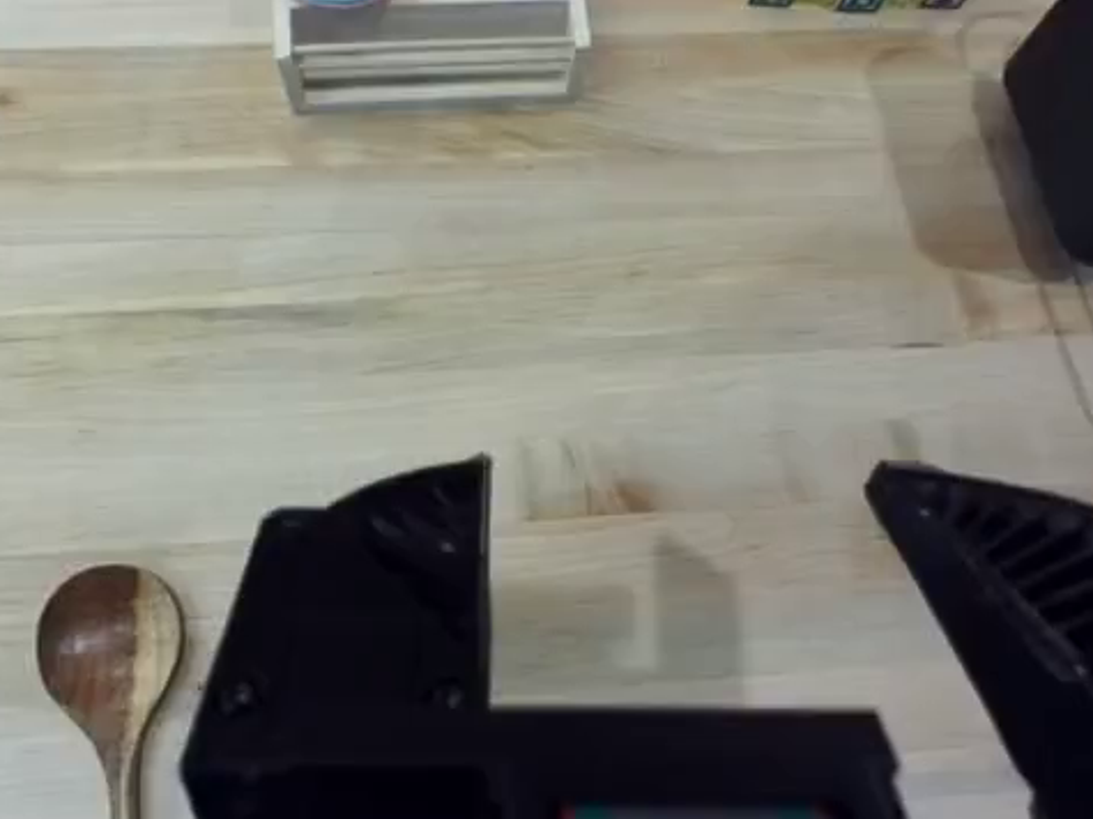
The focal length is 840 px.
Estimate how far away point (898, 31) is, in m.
0.574
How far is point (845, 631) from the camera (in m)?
0.461
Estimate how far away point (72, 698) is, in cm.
42.0
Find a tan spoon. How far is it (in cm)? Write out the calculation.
Pixel: (111, 626)
Endpoints: (40, 671), (158, 701)
Size in the image = sqrt((158 - 40)**2 + (701 - 671)**2) = 122 px
True size ~ 6.1 cm
Distance from the camera = focal length * true size / size in the image = 840 * 6.1 / 122 = 42.0 cm
